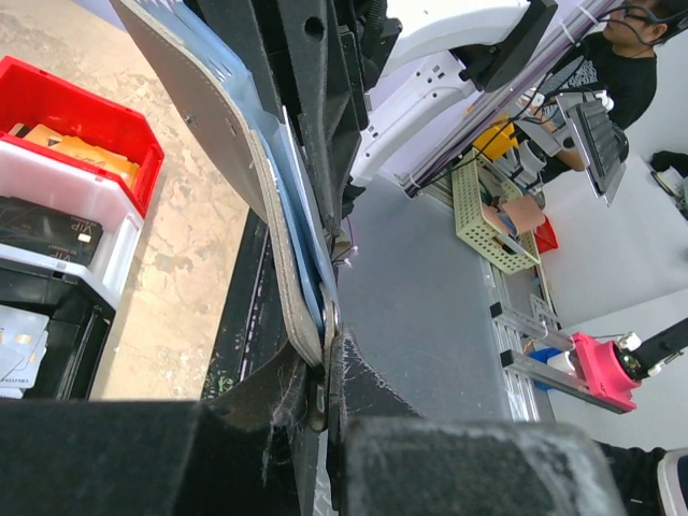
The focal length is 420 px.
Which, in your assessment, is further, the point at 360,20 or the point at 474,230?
the point at 474,230

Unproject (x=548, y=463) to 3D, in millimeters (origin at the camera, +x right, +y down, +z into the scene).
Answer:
(15, 15, 30)

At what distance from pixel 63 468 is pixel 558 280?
10.993ft

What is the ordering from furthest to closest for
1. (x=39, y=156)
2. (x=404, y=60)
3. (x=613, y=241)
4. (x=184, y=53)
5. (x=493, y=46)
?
(x=613, y=241)
(x=493, y=46)
(x=39, y=156)
(x=404, y=60)
(x=184, y=53)

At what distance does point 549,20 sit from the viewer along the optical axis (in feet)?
1.391

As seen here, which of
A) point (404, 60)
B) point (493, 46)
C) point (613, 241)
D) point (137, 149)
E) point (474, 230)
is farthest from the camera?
point (613, 241)

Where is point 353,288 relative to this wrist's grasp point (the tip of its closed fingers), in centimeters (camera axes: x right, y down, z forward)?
(1.4, 1.9, 52.9)

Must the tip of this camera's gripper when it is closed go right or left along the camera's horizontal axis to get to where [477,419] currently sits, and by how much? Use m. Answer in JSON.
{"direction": "right", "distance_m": 0.018}

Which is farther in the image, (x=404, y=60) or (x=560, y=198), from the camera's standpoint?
(x=560, y=198)

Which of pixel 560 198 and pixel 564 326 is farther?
pixel 560 198

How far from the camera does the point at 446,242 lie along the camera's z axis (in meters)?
0.937

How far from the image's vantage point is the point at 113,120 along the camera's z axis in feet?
1.661

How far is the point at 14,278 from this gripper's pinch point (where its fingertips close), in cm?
34.6

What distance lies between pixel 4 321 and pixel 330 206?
0.371 m

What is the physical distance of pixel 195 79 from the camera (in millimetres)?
123

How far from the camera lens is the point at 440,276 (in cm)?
84.7

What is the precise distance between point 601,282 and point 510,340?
223.7 centimetres

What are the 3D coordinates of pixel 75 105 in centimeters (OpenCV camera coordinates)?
(-32.3, -18.4, 48.7)

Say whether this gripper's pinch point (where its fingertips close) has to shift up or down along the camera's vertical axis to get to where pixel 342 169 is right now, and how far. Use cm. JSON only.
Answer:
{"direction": "up", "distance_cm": 6.9}

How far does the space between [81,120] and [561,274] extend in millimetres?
3115

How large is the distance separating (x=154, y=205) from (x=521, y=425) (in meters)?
0.587

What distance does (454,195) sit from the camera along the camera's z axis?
3.465 feet

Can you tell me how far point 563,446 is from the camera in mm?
31

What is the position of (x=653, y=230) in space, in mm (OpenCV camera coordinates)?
(1831, -187, 2491)

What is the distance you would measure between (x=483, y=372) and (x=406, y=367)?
0.193 m

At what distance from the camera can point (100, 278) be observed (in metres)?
0.419

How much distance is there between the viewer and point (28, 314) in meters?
0.380
